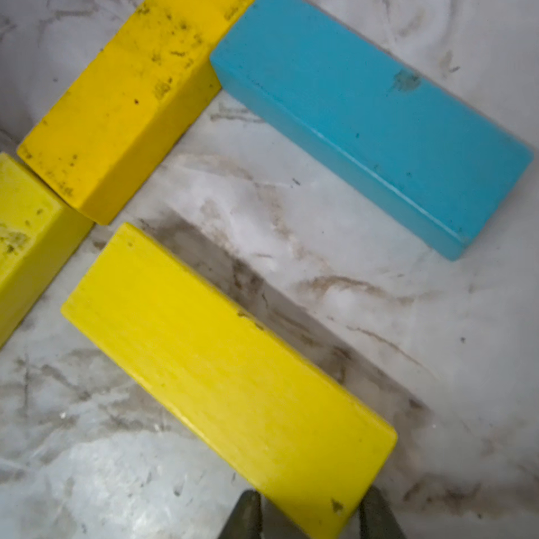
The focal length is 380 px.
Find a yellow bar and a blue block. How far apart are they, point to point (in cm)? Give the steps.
Yellow bar: at (107, 134), depth ≈ 10.9 cm
Blue block: at (403, 140), depth ≈ 9.8 cm
Difference across the image ≈ 8.3 cm
Depth difference = 10.9 − 9.8 = 1.1 cm
Distance = √(difference across the image² + depth difference²) = √(8.3² + 1.1²) = 8.4 cm
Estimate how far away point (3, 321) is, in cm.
11.1
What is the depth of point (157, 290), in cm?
9.8
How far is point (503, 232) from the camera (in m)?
0.10
